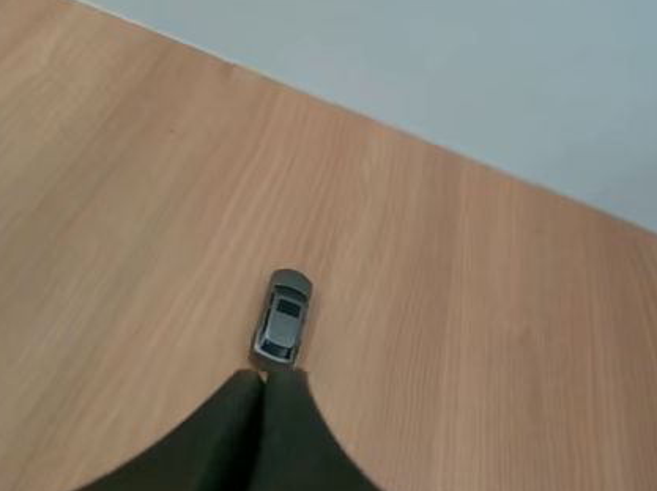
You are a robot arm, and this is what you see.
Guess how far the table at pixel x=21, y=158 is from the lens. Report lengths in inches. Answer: 15.1 in
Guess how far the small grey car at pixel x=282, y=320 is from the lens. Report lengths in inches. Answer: 13.6 in
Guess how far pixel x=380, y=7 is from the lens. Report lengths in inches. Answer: 17.5 in
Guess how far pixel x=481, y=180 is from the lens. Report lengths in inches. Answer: 20.2 in
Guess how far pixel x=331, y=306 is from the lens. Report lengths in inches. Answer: 15.3 in
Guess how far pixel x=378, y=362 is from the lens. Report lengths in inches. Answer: 14.7 in
